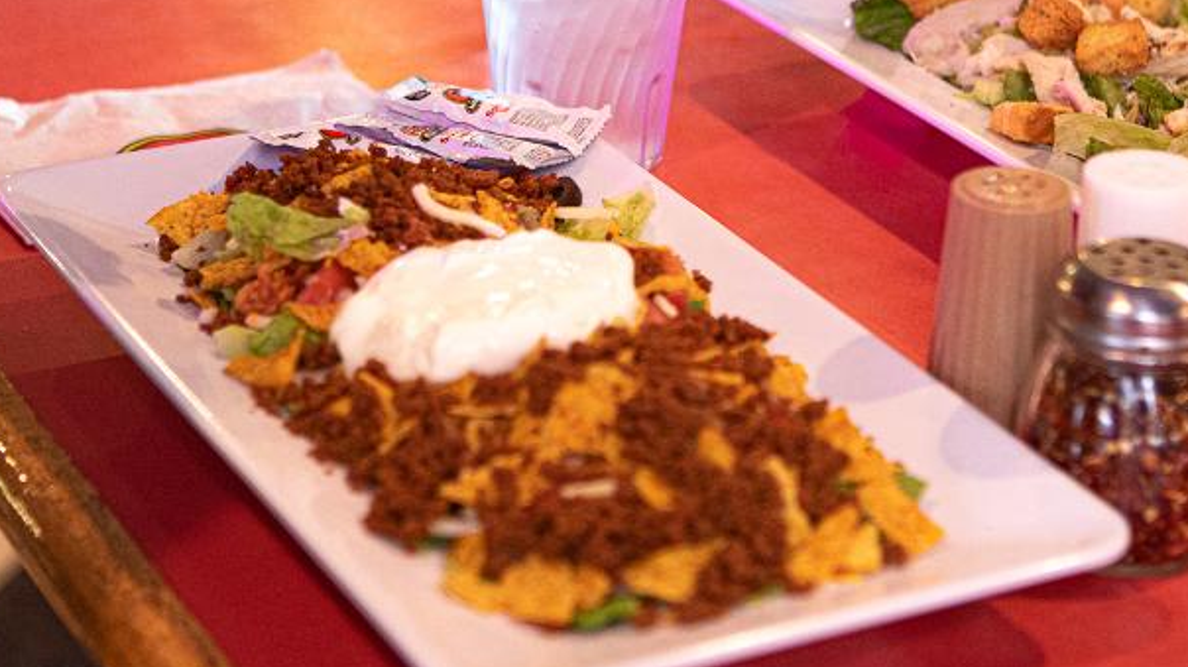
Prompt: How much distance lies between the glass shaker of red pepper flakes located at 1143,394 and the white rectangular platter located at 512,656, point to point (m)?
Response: It comes to 0.195 m.

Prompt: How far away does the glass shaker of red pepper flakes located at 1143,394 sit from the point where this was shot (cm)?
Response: About 92.9 cm.

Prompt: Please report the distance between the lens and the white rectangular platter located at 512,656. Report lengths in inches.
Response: About 33.8 in.

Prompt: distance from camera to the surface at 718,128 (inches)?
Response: Close to 48.0 in.

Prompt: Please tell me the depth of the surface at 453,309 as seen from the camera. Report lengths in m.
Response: 0.942 m, roughly.

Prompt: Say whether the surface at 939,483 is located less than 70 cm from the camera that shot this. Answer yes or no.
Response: no

